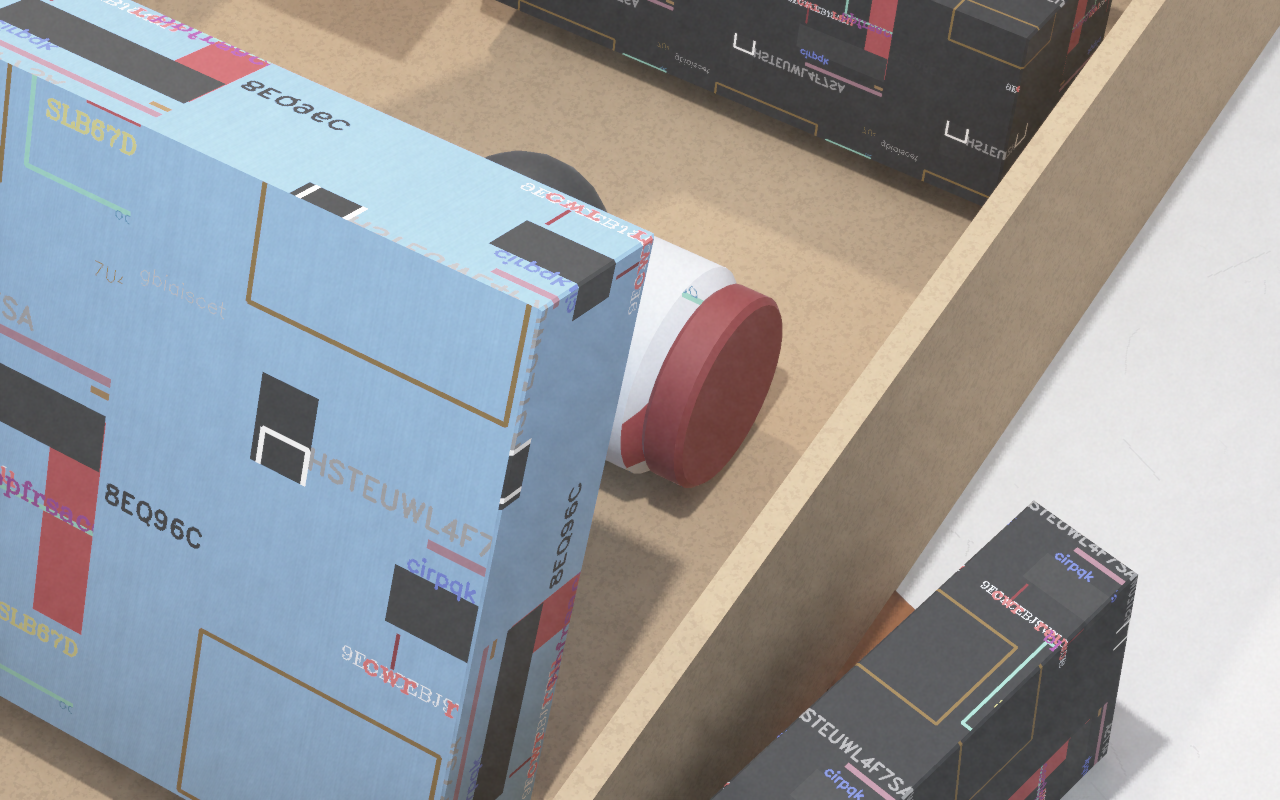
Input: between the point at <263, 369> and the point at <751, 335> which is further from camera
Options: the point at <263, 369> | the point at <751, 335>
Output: the point at <751, 335>
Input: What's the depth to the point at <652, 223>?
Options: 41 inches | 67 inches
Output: 41 inches
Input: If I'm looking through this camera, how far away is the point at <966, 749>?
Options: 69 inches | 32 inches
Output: 32 inches
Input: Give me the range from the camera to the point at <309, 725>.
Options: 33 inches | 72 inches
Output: 33 inches
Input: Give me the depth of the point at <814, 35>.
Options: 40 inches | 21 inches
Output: 40 inches
